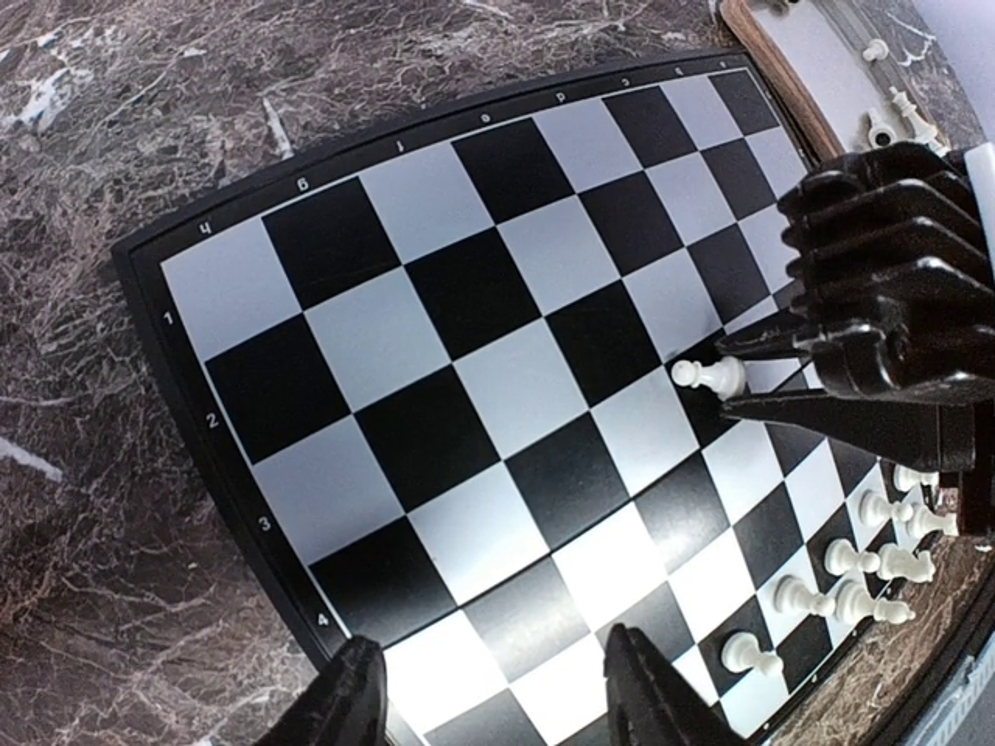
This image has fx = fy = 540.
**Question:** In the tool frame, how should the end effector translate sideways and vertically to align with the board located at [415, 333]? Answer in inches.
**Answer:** 0.9 in left, 1.4 in up

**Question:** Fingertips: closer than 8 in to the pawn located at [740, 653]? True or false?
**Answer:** True

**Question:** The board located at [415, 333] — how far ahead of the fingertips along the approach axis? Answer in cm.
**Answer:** 7.9 cm

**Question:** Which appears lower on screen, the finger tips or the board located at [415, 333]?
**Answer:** The finger tips

